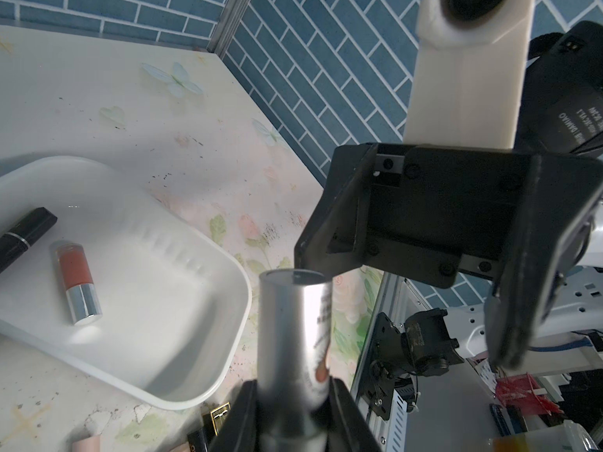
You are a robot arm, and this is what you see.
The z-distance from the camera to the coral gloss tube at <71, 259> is 25.4 cm.
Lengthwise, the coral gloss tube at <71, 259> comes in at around 7.6 cm.
